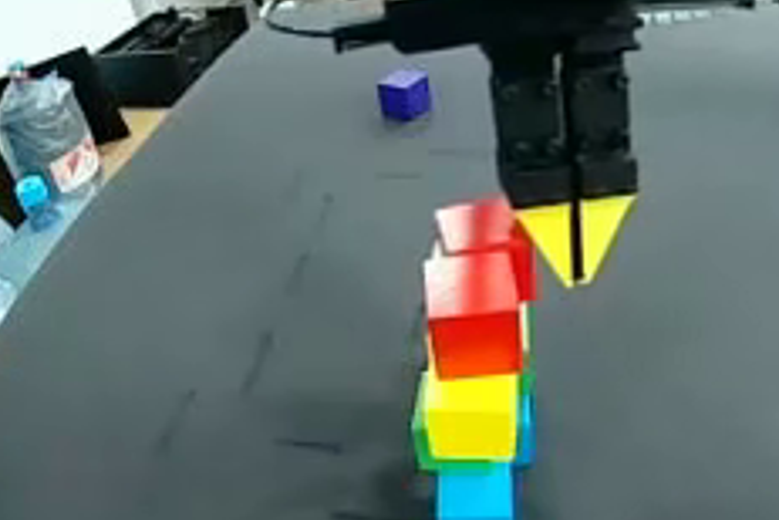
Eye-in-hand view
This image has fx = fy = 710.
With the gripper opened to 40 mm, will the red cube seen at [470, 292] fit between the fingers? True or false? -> True.
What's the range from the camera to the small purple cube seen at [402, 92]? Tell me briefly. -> Approximately 541 mm.
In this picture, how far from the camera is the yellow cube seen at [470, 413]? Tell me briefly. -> Approximately 240 mm.
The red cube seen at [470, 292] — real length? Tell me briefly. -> Roughly 42 mm at its longest.
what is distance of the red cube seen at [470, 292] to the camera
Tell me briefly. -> Roughly 232 mm from the viewpoint.
